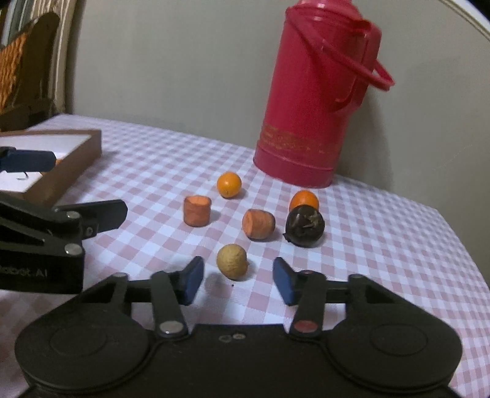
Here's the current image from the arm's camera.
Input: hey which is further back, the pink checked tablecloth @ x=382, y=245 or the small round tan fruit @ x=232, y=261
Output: That would be the pink checked tablecloth.
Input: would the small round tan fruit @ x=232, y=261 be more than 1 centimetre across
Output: Yes
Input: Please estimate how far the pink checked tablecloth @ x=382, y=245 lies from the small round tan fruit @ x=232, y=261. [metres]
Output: approx 0.22 metres
